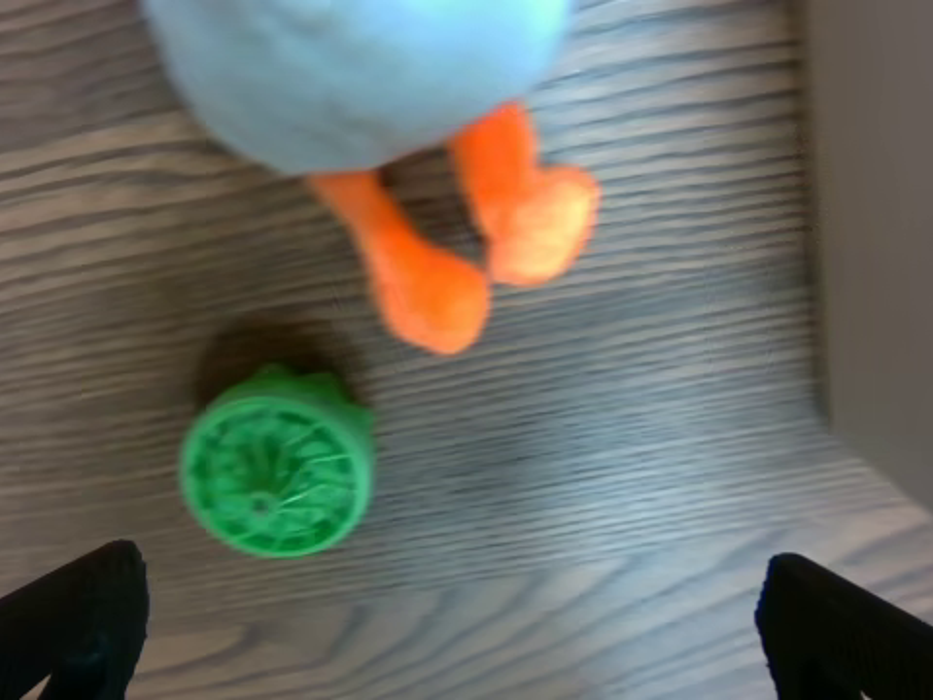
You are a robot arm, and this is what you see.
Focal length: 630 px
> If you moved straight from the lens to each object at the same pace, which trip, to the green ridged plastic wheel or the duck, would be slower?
the green ridged plastic wheel
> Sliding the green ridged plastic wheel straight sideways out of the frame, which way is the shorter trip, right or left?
left
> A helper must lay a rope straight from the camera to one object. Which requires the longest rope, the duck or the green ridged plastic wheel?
the green ridged plastic wheel
